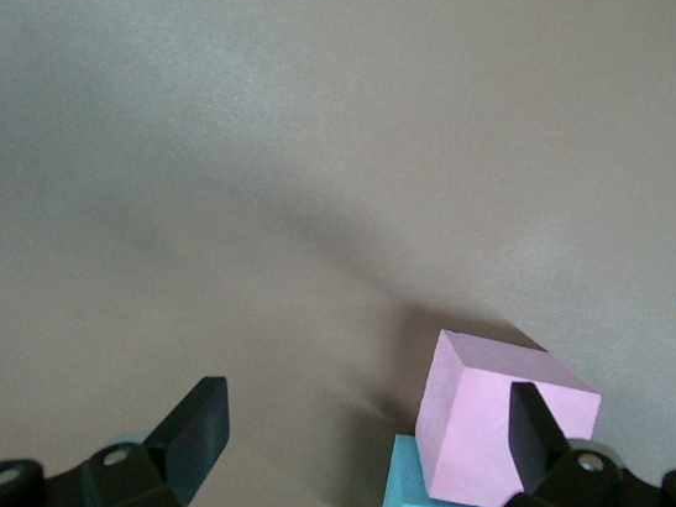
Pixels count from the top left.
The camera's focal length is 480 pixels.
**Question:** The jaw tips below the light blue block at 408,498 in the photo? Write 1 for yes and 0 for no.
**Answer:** 0.

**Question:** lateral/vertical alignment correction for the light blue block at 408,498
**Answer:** Shift 1.4cm right and 6.0cm down.

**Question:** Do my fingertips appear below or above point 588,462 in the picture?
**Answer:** In the picture, the fingertips are above point 588,462.

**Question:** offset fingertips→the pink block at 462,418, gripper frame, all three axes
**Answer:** You'd move 3.7cm right, 2.3cm down and 3.6cm forward.

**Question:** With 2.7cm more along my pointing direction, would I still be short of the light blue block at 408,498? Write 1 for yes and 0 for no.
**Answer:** 1

